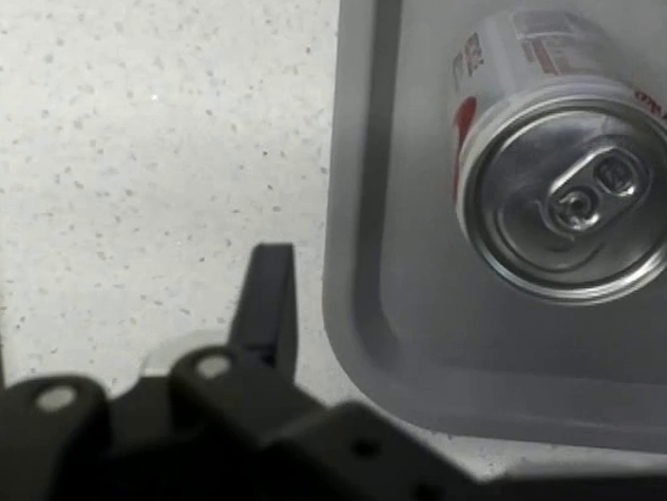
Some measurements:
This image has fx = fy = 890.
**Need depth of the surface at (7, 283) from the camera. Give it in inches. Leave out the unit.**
13.8

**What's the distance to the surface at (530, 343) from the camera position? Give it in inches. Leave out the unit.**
13.6

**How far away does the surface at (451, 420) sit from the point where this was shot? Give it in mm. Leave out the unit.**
343

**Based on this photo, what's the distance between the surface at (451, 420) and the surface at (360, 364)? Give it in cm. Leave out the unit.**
4.1

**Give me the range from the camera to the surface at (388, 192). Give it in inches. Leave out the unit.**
12.6

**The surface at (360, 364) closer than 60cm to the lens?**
yes

